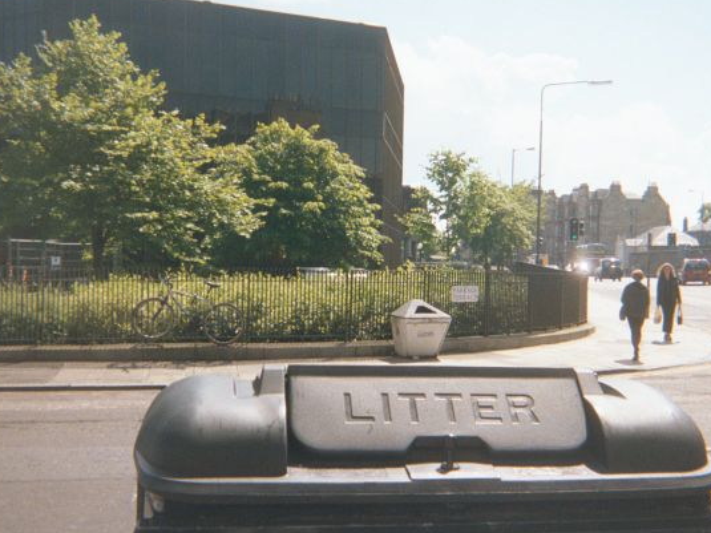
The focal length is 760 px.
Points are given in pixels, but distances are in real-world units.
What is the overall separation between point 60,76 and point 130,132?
4.12 m

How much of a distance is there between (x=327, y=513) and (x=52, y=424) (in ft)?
24.2

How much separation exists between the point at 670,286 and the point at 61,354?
1377 cm

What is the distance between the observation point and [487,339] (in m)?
16.3

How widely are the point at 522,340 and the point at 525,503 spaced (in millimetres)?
15141

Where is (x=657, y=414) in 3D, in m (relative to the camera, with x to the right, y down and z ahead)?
(1.02, 0.50, 2.51)

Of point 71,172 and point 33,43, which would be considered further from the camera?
point 33,43

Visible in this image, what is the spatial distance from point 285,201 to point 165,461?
2805cm

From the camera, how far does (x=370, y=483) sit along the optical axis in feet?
7.31

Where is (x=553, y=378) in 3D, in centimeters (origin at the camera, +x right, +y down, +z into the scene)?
(72, 41, 273)

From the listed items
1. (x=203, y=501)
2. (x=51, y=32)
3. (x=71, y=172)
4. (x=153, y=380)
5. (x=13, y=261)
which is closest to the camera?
(x=203, y=501)

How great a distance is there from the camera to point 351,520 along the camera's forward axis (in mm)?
2213

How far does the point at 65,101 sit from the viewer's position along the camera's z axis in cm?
1954

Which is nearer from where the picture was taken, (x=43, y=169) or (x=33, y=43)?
(x=43, y=169)

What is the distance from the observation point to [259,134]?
3202 cm

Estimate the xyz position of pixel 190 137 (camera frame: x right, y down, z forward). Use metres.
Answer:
(-4.77, -3.76, 22.23)

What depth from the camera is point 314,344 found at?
49.2ft

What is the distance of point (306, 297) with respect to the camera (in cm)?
1572

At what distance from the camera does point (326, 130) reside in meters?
48.3

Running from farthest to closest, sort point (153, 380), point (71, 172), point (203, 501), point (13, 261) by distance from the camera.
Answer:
1. point (13, 261)
2. point (71, 172)
3. point (153, 380)
4. point (203, 501)

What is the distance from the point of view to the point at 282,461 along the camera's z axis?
2290 mm

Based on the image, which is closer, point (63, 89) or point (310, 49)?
point (63, 89)

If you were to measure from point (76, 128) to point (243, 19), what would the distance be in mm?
30076
